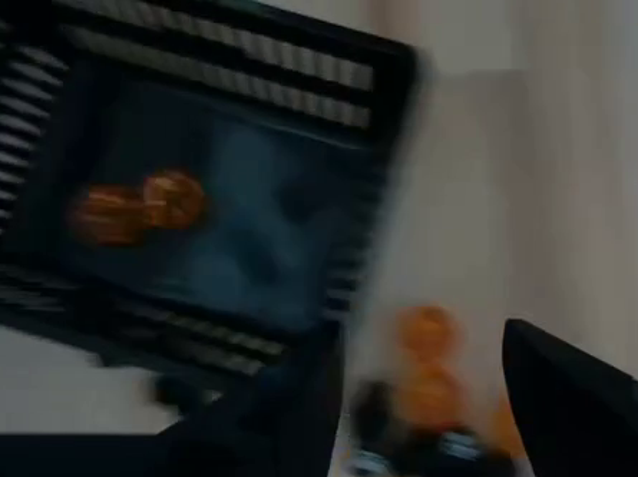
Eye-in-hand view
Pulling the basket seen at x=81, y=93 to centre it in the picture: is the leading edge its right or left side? Right.
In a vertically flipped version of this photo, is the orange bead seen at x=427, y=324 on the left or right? Right.
